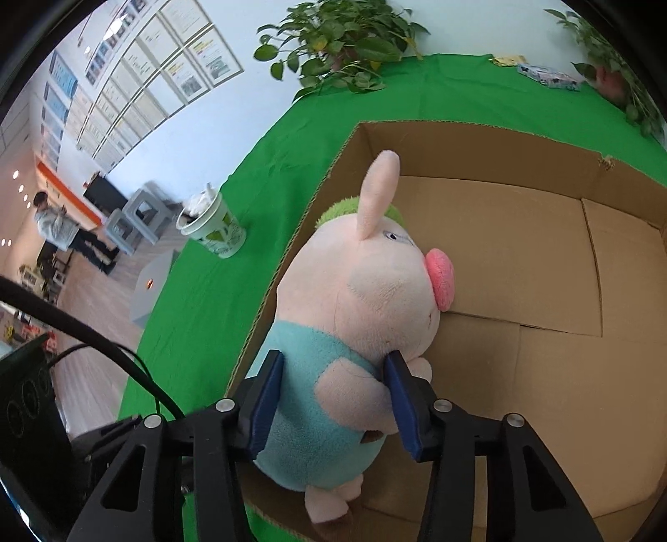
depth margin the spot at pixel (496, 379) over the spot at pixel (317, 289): 42 millimeters
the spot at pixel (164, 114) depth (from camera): 1130 millimeters
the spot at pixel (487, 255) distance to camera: 197 millimeters
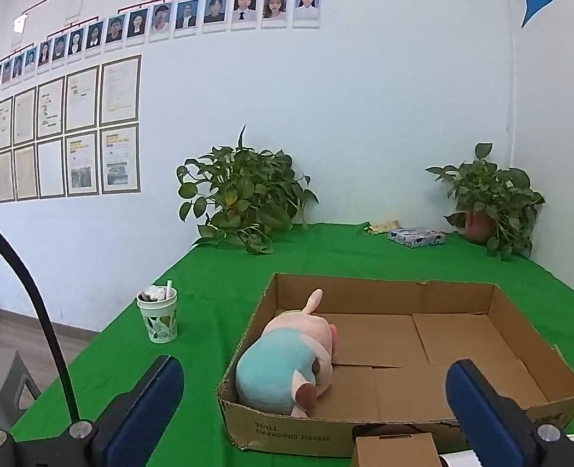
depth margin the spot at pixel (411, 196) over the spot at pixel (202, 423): 1003 millimeters
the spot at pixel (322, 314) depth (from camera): 658 millimeters
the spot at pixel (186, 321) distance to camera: 637 millimeters
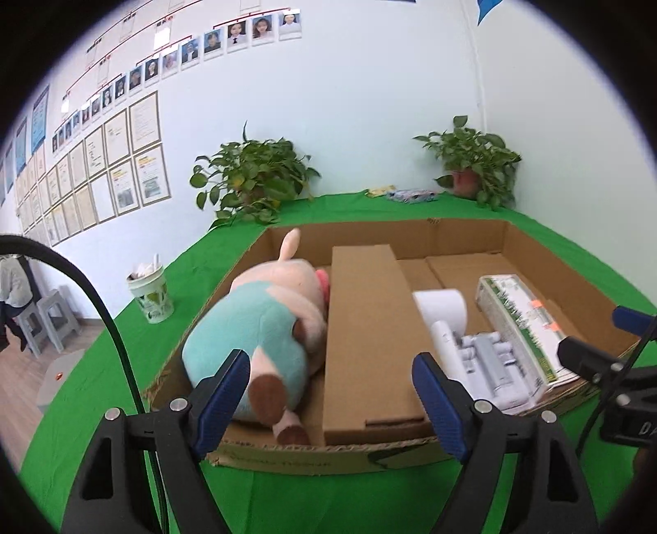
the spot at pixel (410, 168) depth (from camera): 1089 millimeters
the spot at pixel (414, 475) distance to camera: 143 millimeters
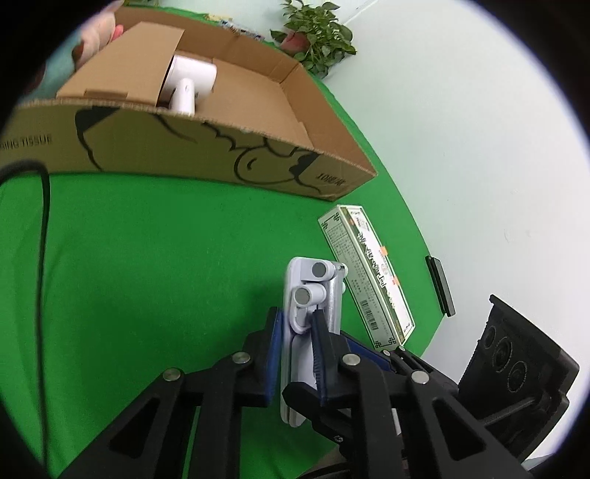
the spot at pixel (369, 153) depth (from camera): 650 millimeters
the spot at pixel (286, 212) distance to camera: 245 millimeters
